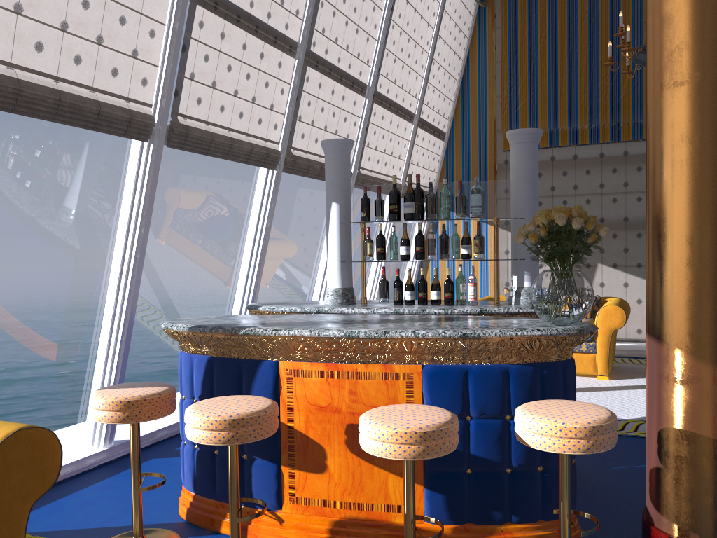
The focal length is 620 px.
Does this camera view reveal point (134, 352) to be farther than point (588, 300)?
Yes

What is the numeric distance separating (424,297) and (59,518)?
96.6 inches

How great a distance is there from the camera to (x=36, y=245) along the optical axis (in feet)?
71.9

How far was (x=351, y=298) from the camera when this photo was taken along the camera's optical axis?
14.0 ft

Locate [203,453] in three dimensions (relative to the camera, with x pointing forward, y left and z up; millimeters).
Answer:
(3235, 877, -926)

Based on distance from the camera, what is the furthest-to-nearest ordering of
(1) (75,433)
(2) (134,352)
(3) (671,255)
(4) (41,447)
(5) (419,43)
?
(2) (134,352)
(5) (419,43)
(1) (75,433)
(3) (671,255)
(4) (41,447)

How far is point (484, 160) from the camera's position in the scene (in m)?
9.23

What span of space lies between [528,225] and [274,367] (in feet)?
4.54

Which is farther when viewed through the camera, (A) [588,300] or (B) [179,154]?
(B) [179,154]

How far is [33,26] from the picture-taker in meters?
3.13

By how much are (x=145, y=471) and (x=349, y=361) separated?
2.03 metres

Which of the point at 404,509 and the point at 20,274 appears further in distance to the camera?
the point at 20,274

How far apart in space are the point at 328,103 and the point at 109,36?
2659mm

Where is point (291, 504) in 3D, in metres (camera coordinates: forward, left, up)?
(3.03, 0.39, -1.11)

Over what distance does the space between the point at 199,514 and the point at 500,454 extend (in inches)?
63.1

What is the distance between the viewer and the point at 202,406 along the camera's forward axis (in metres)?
2.60

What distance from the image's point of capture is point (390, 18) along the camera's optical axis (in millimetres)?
6708

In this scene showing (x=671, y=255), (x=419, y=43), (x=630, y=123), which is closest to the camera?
(x=671, y=255)

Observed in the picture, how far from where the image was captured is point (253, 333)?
2979 mm

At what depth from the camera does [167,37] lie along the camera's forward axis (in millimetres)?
3951

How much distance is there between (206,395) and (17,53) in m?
1.95

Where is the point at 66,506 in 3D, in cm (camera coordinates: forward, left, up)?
(356, 175, -132)

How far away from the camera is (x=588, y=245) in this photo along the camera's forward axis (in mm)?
2896
